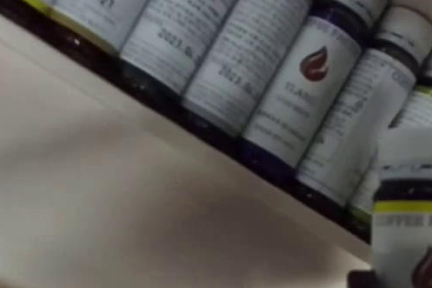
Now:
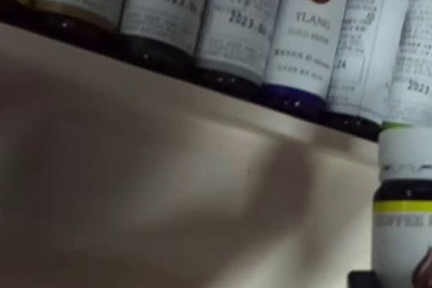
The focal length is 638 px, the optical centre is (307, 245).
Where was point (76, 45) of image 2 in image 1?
[75, 57]
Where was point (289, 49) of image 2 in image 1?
[270, 113]
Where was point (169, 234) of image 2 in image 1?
[116, 243]
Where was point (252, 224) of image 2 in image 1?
[198, 259]
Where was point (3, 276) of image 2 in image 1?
out of view
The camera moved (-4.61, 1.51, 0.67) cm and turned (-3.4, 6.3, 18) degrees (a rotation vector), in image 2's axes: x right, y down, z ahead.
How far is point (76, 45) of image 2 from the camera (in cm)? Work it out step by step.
In image 1: (75, 57)
Lens distortion: small
With the camera's turn undone = (75, 57) rotated by (3.4, -6.3, -18) degrees = (-69, 103)
Disparity in x = -69 - 76 = -145 px
Pixels from centre = -69 - 307 = -376 px
Depth = (focal length × move right - pixels from centre × move ahead) / disparity = (638 × (-4.61) - (-376) × 0.67) / (-145) = (-2941.18 - (-251.92)) / (-145) = -2689.26 / (-145) = 18.5 cm
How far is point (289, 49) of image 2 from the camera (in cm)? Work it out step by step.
In image 1: (270, 113)
Lens distortion: small
With the camera's turn undone = (270, 113) rotated by (3.4, -6.3, -18) degrees = (153, 101)
Disparity in x = 153 - 289 = -136 px
Pixels from centre = 153 - 307 = -154 px
Depth = (focal length × move right - pixels from centre × move ahead) / disparity = (638 × (-4.61) - (-154) × 0.67) / (-136) = (-2941.18 - (-103.18)) / (-136) = -2838 / (-136) = 20.9 cm
